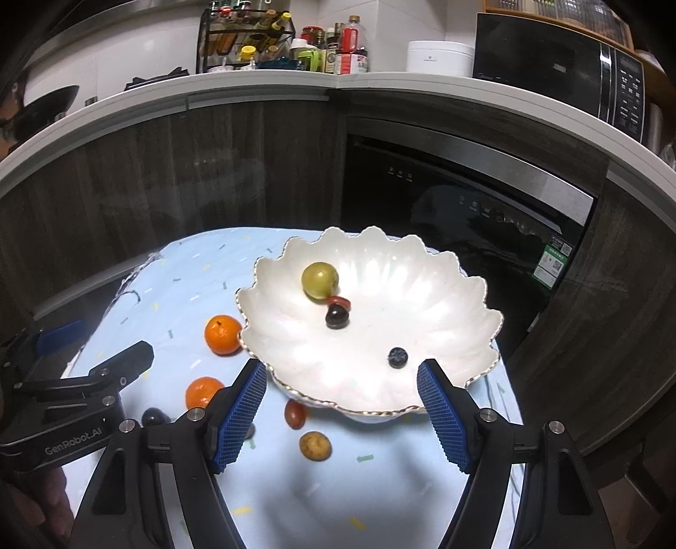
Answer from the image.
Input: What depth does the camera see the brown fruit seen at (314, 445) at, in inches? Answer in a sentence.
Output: The camera sees the brown fruit seen at (314, 445) at a depth of 7.3 in.
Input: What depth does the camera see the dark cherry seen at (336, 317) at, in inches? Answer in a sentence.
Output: The camera sees the dark cherry seen at (336, 317) at a depth of 11.7 in.
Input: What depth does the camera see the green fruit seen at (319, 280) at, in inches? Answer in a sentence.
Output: The camera sees the green fruit seen at (319, 280) at a depth of 12.6 in.
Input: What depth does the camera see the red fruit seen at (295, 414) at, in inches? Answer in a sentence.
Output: The camera sees the red fruit seen at (295, 414) at a depth of 8.4 in.
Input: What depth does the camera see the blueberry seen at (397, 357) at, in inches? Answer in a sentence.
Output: The camera sees the blueberry seen at (397, 357) at a depth of 10.3 in.
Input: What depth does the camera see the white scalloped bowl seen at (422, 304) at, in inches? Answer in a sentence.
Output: The camera sees the white scalloped bowl seen at (422, 304) at a depth of 13.3 in.
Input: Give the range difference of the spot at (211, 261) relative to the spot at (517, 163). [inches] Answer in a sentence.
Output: Compared with the spot at (517, 163), the spot at (211, 261) is farther from the lens by 4.0 in.
